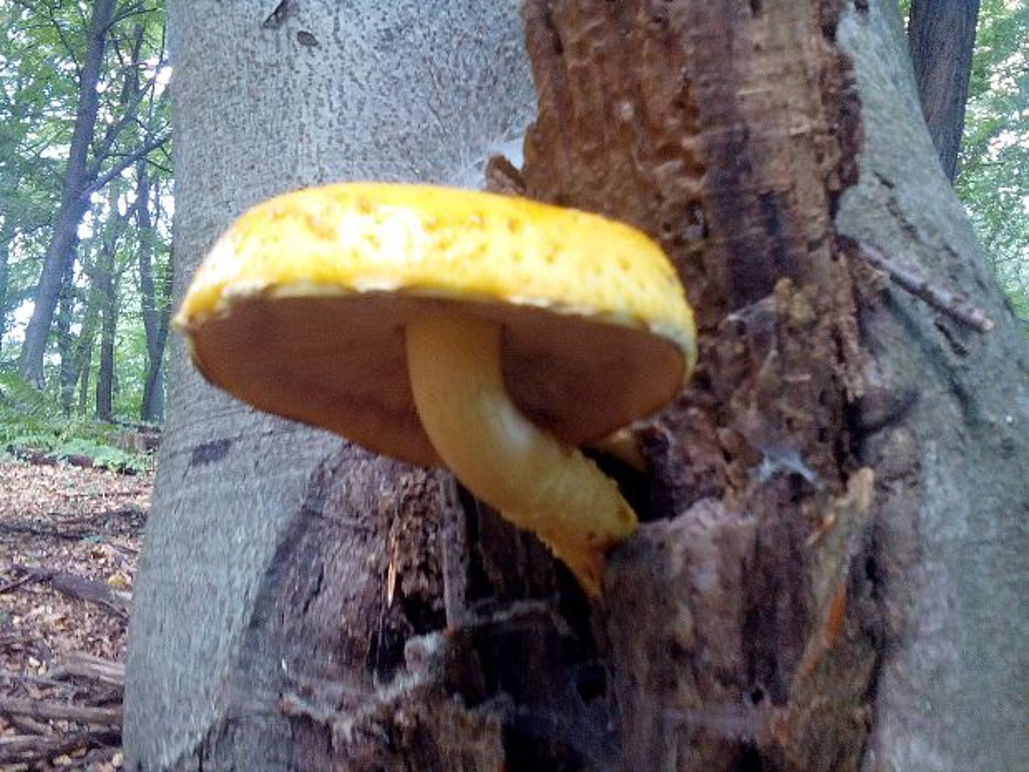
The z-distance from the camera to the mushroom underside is 36.5 centimetres.
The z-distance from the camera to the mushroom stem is 32.7 centimetres.
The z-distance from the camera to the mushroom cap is 26.9 centimetres.
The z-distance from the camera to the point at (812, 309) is 35.8 centimetres.
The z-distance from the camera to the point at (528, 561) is 39.8 centimetres.
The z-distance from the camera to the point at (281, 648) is 43.3 centimetres.
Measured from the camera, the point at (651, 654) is 35.4 centimetres away.
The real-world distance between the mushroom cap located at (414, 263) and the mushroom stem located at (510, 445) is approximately 7.2 centimetres.
